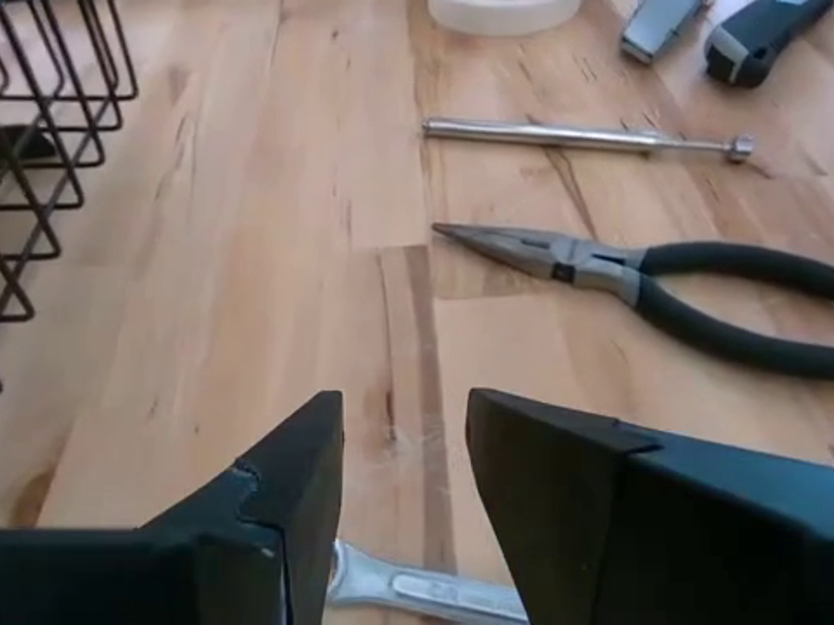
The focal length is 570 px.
Based on the wrist camera, what up or down move of the end effector aligns it with the silver wrench near (421, 587)?

In the end effector frame, the vertical misalignment between the approach axis and the silver wrench near (421, 587) is 6.2 cm down.

Sideways move to line up with the silver wrench near (421, 587), please.

Compared with the fingertips, the silver wrench near (421, 587) sits off to the side by 0.5 cm to the right.

What's the approach-axis offset to the silver wrench near (421, 587) from the fingertips?

The remaining forward travel before the fingers are even with the silver wrench near (421, 587) is 1.8 cm.

